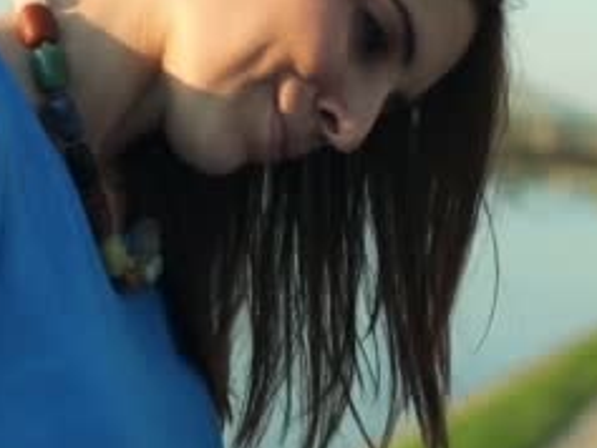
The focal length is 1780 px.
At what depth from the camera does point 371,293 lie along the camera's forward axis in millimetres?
1295

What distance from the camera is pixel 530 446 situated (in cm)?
1261

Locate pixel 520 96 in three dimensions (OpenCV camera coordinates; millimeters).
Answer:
(200, -115, 1615)

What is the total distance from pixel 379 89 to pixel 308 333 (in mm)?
267

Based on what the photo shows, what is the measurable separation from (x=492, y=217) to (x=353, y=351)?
0.19m

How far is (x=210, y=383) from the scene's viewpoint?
1.14 meters

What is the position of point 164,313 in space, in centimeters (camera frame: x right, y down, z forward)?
(-8, 6, 111)

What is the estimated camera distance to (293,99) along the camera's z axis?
103cm

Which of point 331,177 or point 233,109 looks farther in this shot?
point 331,177

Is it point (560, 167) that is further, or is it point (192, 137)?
point (560, 167)

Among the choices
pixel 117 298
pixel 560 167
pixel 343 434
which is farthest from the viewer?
pixel 560 167

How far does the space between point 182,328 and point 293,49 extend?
22 centimetres

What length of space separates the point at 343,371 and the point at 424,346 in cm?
7

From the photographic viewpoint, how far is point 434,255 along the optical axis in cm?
124

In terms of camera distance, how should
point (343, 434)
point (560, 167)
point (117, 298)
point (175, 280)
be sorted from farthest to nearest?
point (560, 167), point (343, 434), point (175, 280), point (117, 298)

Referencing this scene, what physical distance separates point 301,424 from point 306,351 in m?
0.14

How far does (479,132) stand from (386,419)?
0.29 metres

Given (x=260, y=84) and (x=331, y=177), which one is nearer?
(x=260, y=84)

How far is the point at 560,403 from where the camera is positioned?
15.2 metres

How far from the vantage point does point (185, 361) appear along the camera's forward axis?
1102mm

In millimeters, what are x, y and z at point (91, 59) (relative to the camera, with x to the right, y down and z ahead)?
(-116, -92, 999)

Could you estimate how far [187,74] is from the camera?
1.03 meters

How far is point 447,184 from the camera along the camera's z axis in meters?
1.25
